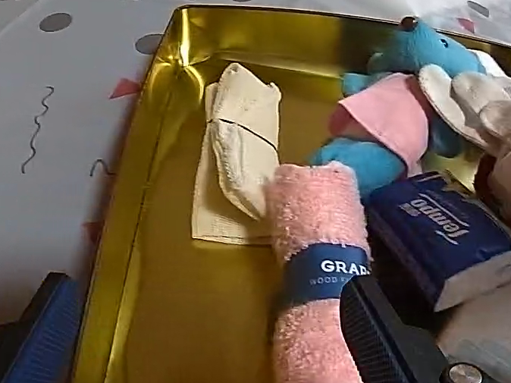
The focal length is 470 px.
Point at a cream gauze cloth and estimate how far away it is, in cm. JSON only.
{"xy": [239, 157], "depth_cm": 23.2}
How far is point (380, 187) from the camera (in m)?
0.240
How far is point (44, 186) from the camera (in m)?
0.268
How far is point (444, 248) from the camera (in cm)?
19.0
